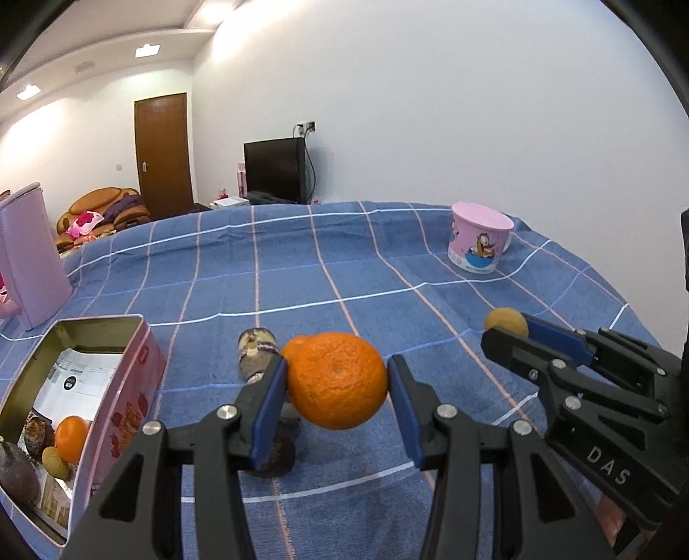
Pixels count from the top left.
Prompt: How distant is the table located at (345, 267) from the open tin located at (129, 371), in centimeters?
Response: approx 27.9 cm

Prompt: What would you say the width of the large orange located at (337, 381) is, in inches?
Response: About 1.7 in, judging by the image.

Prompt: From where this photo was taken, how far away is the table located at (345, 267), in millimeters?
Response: Looks like 350 mm.

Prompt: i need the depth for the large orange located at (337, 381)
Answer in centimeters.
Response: Roughly 10.2 cm.

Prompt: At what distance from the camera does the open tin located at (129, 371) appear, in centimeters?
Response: 13.7 cm, roughly.

